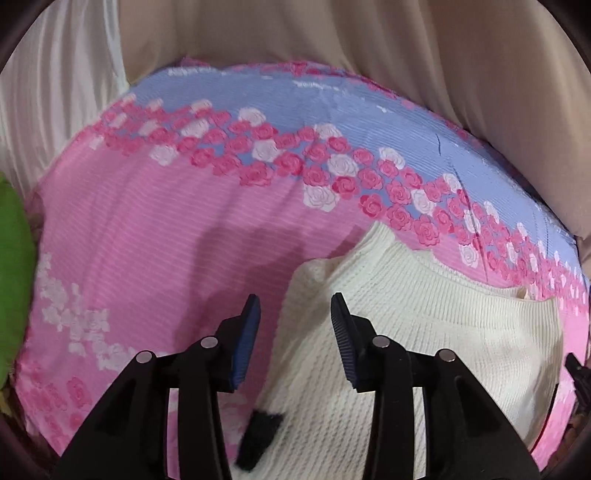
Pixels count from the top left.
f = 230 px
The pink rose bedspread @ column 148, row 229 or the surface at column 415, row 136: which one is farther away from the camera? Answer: surface at column 415, row 136
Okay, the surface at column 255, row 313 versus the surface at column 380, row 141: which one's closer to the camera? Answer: surface at column 255, row 313
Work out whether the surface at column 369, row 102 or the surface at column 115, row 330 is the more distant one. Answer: surface at column 369, row 102
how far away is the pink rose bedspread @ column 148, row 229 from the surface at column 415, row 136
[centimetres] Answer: 37.8
